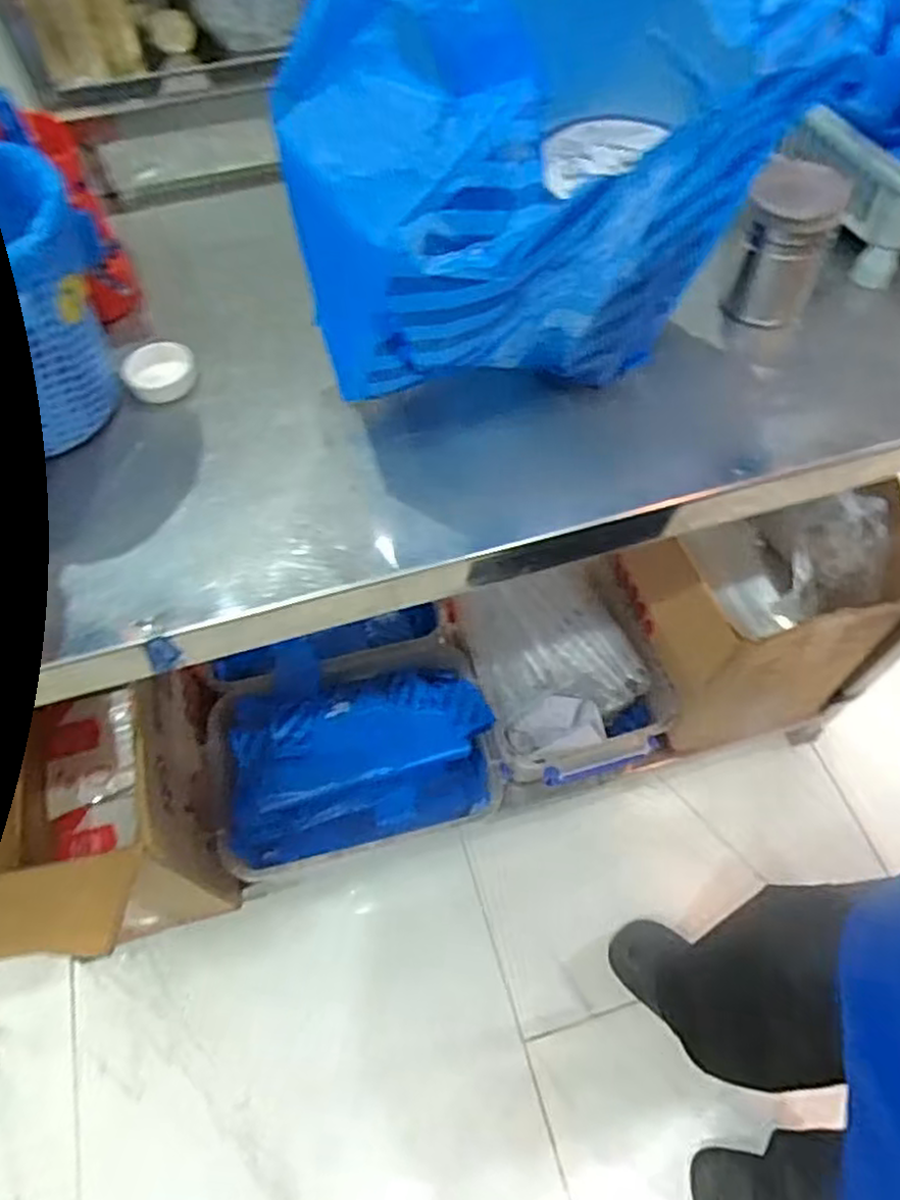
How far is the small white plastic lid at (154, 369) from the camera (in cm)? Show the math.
Edge pixels: (120, 373), (197, 373)
Actual span ≈ 5.9 cm
Apparent span = 197 − 120 = 77 px
Focal length ≈ 740 px
Depth = focal length × actual span / apparent span = 740 × 5.9 / 77 = 56.7 cm
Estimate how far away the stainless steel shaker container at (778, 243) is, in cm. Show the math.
Edge pixels: (812, 160), (755, 329)
Actual span ≈ 13.2 cm
Apparent span = √((812 − 755)² + (329 − 160)²) = 178 px
Depth = focal length × actual span / apparent span = 740 × 13.2 / 178 = 54.9 cm
